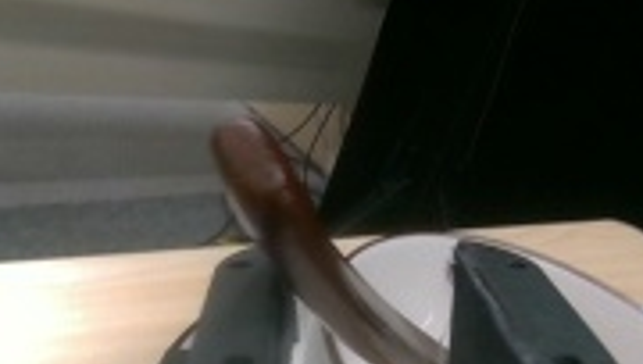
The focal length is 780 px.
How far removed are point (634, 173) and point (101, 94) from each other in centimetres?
96.6

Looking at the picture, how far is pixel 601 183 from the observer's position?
52.34 inches

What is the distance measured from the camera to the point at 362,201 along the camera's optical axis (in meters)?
1.50

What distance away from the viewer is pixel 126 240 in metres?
1.55

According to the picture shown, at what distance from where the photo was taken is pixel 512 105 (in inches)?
57.50

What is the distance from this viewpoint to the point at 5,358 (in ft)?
0.81

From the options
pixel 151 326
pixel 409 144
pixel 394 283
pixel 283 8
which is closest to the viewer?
pixel 394 283

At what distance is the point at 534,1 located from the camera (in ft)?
4.58

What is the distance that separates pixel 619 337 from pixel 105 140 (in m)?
1.64

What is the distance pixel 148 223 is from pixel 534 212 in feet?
2.57

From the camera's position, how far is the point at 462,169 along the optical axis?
1.53 metres

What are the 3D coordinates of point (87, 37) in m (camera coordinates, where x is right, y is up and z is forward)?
(-0.421, 0.257, 1.412)

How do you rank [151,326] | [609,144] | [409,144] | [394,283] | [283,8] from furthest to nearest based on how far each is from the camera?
[283,8], [409,144], [609,144], [151,326], [394,283]

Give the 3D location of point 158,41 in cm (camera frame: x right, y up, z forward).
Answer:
(-31.4, 26.8, 151.4)

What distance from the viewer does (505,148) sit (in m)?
1.47

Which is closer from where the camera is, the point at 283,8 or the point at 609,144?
the point at 609,144

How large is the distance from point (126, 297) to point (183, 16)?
4.234ft

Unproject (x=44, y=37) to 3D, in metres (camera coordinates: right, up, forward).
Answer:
(-0.481, 0.248, 1.358)

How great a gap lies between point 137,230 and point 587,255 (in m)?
1.22

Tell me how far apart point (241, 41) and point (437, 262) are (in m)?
1.48

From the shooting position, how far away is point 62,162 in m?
1.68

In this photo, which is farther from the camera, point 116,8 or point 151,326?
point 116,8
